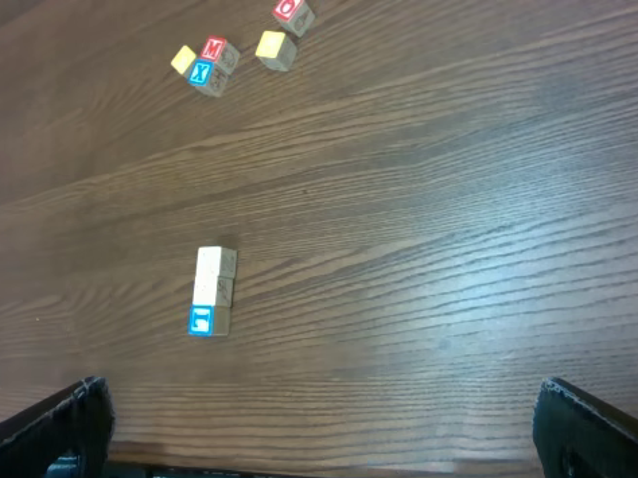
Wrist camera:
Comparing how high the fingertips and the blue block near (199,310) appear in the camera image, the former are lower.
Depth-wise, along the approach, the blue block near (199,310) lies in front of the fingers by 30.9 cm.
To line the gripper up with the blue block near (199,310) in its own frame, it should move 12.7 cm left and 18.2 cm down.
